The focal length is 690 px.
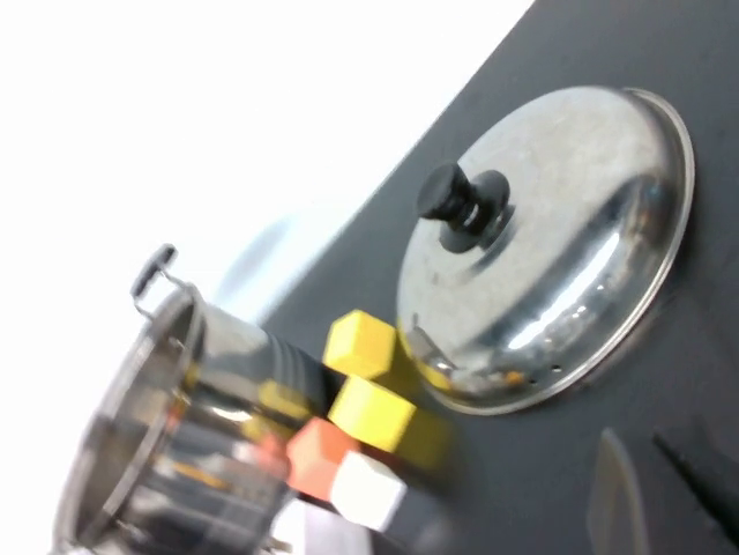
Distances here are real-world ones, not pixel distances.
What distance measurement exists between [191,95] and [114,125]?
7.7 centimetres

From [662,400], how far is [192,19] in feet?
1.571

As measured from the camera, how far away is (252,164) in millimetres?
670

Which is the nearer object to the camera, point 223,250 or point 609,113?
point 609,113

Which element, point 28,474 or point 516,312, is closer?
point 516,312

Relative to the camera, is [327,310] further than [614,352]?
Yes

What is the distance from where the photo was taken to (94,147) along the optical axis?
64.6 cm

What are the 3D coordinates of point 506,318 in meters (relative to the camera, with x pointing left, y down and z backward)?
(-0.067, 0.015, -0.316)

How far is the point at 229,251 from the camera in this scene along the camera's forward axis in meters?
0.736

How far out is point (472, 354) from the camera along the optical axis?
13.02 inches

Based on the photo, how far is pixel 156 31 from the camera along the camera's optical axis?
58.3 cm

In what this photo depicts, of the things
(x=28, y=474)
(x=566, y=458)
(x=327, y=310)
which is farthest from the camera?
(x=28, y=474)

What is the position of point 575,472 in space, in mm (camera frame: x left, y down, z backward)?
(-88, 76, -286)

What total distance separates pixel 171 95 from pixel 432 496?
438 mm

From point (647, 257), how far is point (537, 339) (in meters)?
0.057

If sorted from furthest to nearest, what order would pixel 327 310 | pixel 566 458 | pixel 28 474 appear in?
pixel 28 474, pixel 327 310, pixel 566 458

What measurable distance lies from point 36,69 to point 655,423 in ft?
1.833

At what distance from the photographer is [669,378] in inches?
10.84

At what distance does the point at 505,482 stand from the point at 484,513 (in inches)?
0.66

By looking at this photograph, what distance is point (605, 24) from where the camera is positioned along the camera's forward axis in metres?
0.427

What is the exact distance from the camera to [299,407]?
1.471 ft

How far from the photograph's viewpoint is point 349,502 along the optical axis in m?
0.365

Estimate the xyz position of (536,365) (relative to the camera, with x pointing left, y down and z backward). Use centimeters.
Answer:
(-7.9, 3.6, -31.1)
